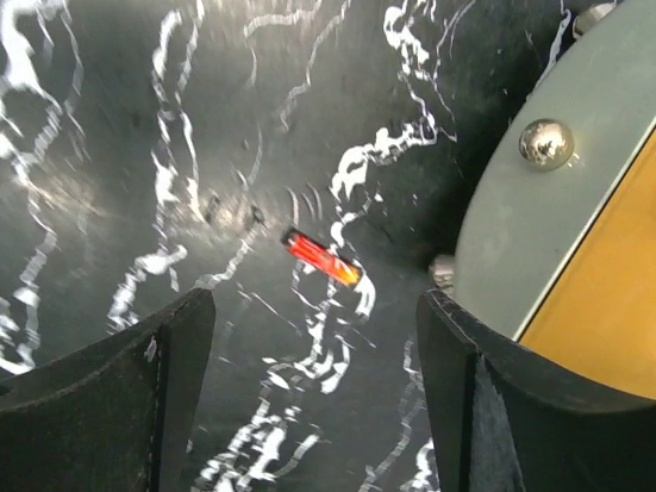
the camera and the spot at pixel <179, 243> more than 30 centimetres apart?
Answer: No.
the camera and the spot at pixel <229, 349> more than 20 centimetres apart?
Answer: Yes.
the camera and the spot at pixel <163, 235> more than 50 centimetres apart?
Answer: No.
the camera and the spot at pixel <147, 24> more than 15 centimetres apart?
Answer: Yes.
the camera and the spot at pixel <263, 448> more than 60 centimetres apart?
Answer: No.
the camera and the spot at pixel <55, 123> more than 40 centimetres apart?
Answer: No.
